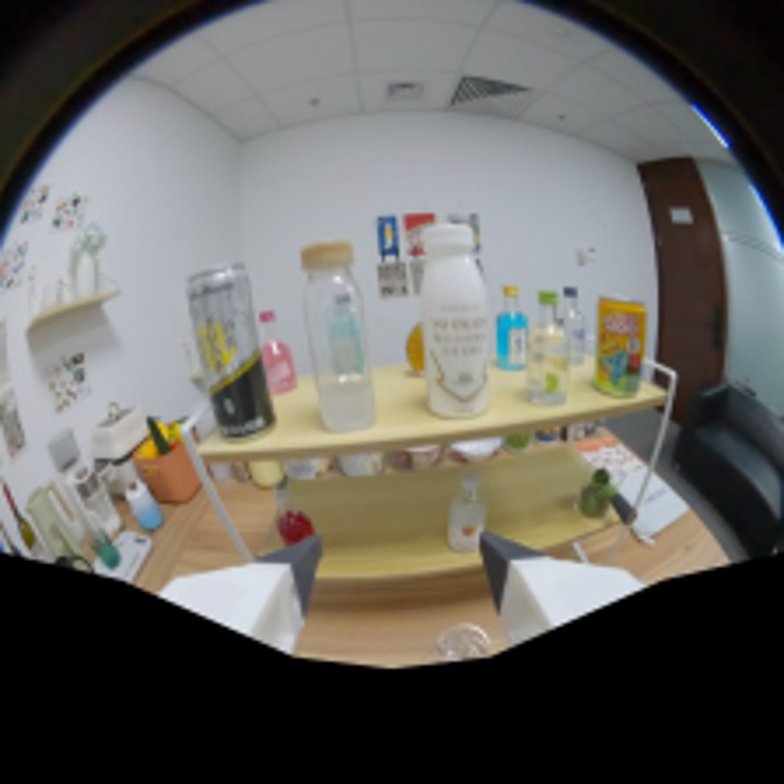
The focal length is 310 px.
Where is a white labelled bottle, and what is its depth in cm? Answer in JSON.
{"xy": [456, 316], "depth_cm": 21.0}
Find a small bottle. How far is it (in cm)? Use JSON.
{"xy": [467, 512], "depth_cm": 28.2}
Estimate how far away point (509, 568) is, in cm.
8.9
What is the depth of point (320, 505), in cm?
40.5
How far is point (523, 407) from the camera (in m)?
0.243
